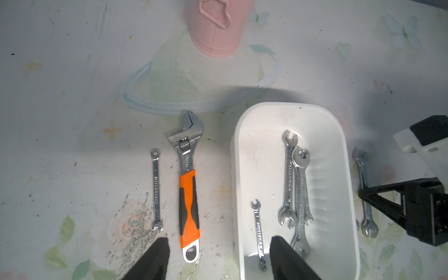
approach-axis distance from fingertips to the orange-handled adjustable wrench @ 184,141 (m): 0.15
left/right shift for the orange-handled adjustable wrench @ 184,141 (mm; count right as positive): -53
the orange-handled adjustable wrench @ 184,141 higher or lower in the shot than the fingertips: higher
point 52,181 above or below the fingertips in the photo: above
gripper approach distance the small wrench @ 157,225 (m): 0.09
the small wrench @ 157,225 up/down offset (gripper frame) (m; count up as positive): -0.11
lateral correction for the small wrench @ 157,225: left
